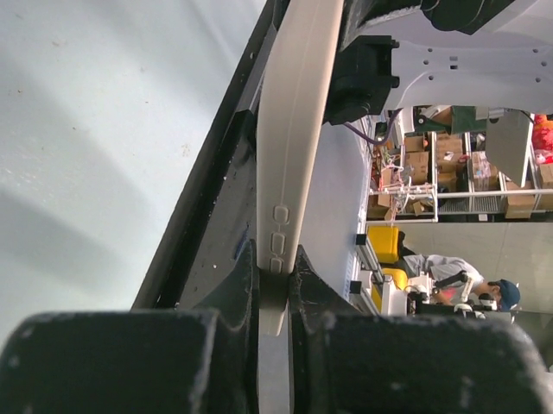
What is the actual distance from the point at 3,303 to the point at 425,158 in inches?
177.26

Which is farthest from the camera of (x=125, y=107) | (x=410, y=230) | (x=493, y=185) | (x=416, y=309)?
(x=410, y=230)

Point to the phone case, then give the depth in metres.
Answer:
(289, 129), 0.068 metres

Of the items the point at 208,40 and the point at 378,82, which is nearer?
the point at 208,40

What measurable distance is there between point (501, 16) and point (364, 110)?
15.3 centimetres

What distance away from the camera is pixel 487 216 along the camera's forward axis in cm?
407.8

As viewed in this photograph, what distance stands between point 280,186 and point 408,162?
177.88 inches

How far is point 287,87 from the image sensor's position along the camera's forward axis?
0.208 ft

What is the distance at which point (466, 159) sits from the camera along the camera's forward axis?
409.8cm

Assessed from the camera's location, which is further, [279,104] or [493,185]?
[493,185]

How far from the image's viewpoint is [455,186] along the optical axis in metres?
4.171

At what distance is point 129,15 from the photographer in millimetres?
250

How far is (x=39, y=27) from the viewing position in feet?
0.637

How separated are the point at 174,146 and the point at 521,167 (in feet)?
3.270

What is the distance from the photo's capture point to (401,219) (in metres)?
4.231

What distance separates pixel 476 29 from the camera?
0.877 ft

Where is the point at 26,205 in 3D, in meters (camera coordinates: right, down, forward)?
(-0.141, -0.002, 0.186)

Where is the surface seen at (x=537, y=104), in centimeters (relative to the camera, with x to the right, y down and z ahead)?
(28.3, -11.5, 36.7)
